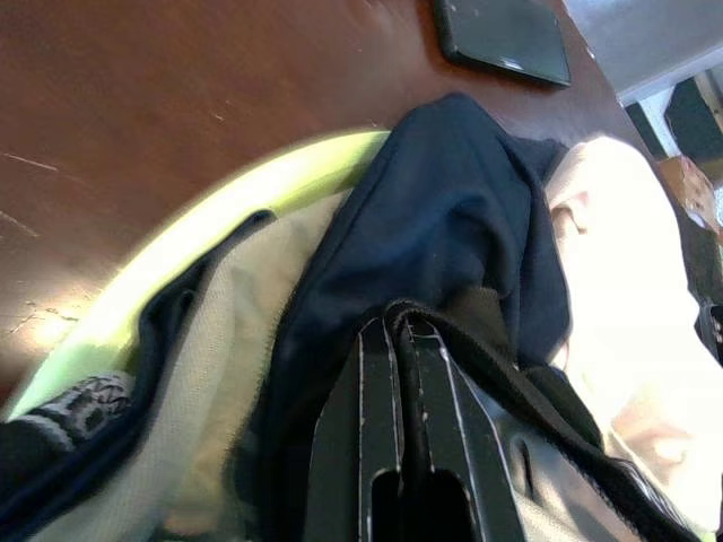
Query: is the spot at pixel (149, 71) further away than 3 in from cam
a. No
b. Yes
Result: b
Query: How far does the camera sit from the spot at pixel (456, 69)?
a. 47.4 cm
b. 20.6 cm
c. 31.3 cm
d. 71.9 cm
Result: c
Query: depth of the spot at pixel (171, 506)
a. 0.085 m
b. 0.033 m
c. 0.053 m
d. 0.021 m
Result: a
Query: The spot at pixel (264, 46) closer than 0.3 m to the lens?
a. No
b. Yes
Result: b
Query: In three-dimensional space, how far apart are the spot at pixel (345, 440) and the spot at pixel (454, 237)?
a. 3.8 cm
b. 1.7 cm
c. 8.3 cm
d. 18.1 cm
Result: c
